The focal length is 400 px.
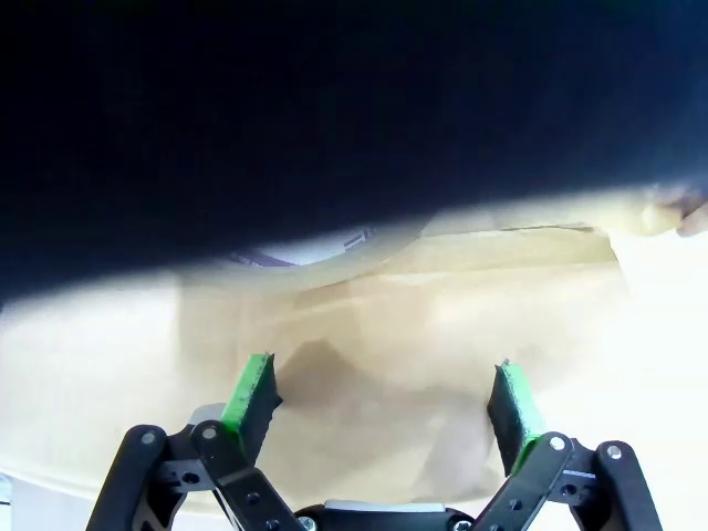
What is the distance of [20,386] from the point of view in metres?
0.263

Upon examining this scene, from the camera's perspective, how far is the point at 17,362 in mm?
275
